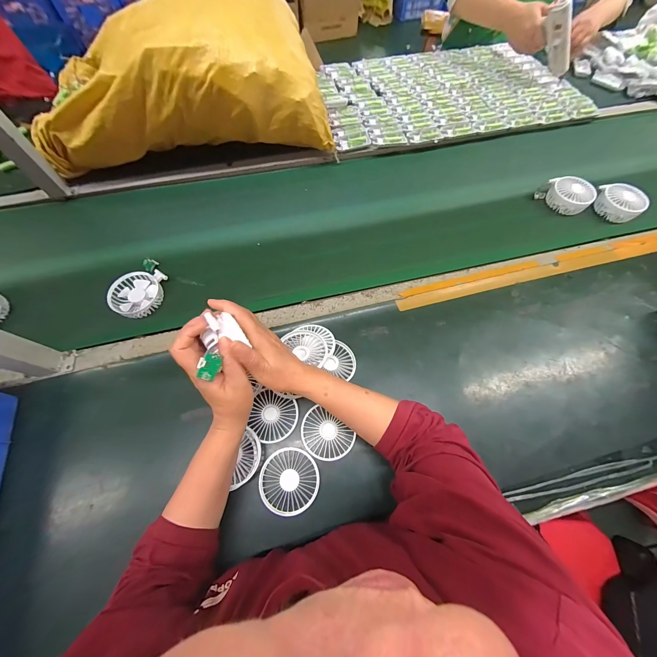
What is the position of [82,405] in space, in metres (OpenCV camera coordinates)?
(-0.413, 0.130, 0.464)

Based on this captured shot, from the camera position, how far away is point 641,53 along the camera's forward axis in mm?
856

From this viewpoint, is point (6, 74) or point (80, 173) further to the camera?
point (6, 74)

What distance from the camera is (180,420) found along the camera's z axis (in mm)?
468

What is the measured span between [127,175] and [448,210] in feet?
2.679

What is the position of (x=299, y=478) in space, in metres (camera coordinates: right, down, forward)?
(-0.044, 0.229, 0.422)

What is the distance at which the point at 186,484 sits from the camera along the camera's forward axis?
34.6 cm

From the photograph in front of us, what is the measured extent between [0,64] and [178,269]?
0.828m

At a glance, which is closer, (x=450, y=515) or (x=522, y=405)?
(x=450, y=515)

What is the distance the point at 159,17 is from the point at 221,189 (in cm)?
33.5

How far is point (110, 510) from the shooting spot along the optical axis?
42.9 centimetres

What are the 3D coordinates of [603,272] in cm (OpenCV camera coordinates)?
(56.7, -11.6, 56.8)

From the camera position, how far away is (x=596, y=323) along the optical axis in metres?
0.526

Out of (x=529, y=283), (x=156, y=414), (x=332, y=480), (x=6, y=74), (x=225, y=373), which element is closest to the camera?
(x=225, y=373)

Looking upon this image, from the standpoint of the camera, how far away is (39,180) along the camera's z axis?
588mm

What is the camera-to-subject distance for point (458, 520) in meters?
0.221

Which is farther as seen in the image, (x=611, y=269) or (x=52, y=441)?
(x=611, y=269)

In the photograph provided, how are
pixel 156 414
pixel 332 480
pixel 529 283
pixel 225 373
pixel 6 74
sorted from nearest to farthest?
pixel 225 373 → pixel 332 480 → pixel 156 414 → pixel 529 283 → pixel 6 74

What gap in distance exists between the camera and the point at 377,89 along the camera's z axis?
2.719 ft

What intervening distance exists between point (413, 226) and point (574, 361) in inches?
16.59

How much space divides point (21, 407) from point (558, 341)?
946mm

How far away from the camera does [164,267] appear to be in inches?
23.07

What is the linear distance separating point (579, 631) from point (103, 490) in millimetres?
568
